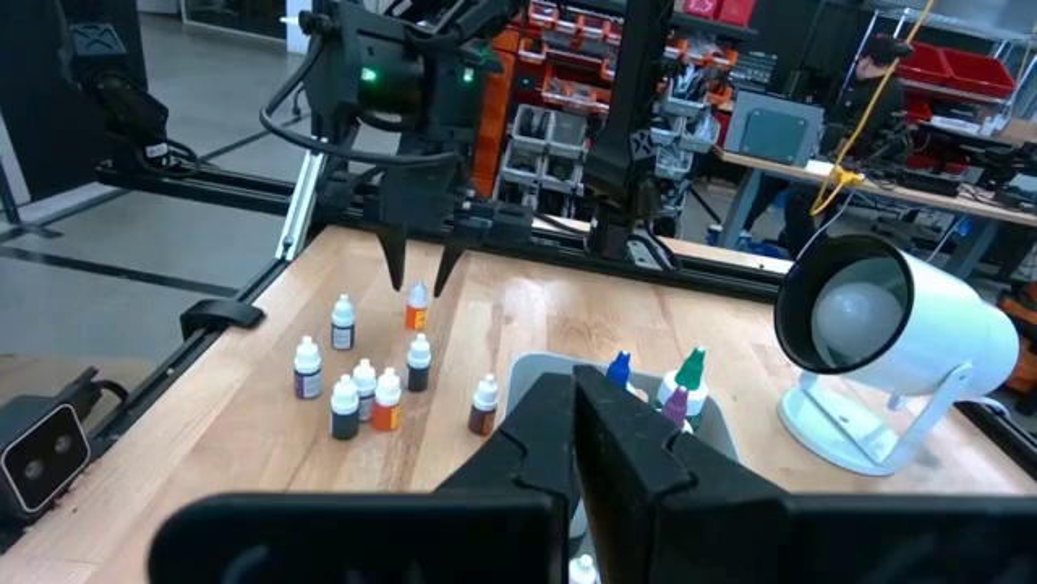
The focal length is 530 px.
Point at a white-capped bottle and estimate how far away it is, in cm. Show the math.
Position in the image: (344, 315)
Edge pixels: (342, 296), (342, 349)
Size in the image = 349 − 296 = 53 px
True size ≈ 4.6 cm
Depth = focal length × true size / size in the image = 530 × 4.6 / 53 = 46.0 cm
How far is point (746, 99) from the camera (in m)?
2.063
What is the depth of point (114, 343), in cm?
160.7
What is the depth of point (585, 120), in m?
2.221
